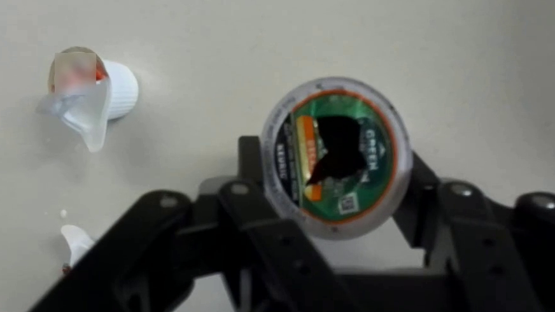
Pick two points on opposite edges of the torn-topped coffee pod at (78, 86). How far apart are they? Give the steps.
Actual size ≈ 3.6 cm
Opposite edges: (51, 66), (119, 116)
Size in pixels = sqrt((119 - 51)^2 + (116 - 66)^2) = 84 px
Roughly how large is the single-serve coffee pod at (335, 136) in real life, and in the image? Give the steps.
Actual size ≈ 5.0 cm
Opposite edges: (331, 77), (343, 238)
Size in pixels = sqrt((343 - 331)^2 + (238 - 77)^2) = 161 px
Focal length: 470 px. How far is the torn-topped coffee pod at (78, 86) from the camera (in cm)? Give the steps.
Depth = focal length * actual size / size in pixels = 470 * 3.6 / 84 = 20.1 cm
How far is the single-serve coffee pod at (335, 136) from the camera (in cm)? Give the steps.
Depth = focal length * actual size / size in pixels = 470 * 5.0 / 161 = 14.6 cm
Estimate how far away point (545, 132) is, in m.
0.165
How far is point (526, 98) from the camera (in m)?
0.167
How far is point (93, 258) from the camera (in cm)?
9.7
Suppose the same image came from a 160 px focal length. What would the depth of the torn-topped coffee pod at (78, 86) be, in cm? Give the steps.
Depth = focal length * actual size / size in pixels = 160 * 3.6 / 84 = 6.9 cm
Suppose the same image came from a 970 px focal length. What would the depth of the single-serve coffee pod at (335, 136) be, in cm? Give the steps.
Depth = focal length * actual size / size in pixels = 970 * 5.0 / 161 = 30.1 cm
